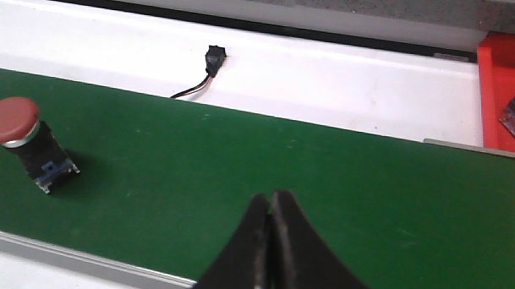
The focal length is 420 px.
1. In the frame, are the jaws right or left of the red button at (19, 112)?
right
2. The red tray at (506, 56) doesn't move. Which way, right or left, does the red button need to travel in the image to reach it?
right
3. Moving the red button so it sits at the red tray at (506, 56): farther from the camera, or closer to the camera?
farther
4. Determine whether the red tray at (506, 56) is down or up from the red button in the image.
up
